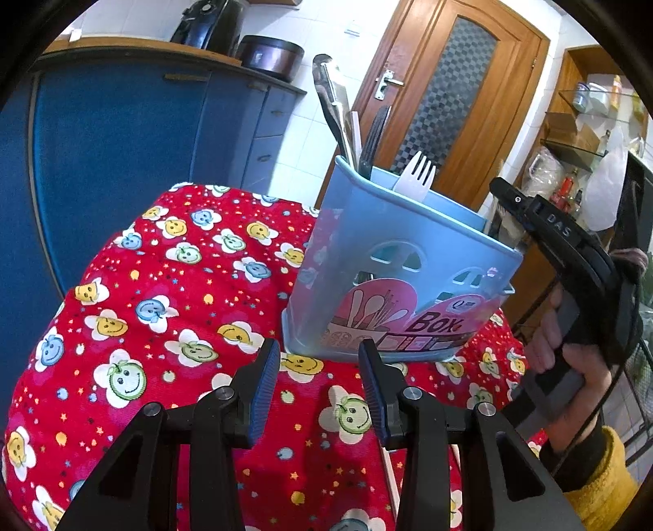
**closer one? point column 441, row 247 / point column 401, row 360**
Point column 441, row 247

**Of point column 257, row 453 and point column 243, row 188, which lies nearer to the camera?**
Point column 257, row 453

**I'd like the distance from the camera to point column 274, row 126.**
1018 mm

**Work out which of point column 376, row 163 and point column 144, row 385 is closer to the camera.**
Point column 144, row 385

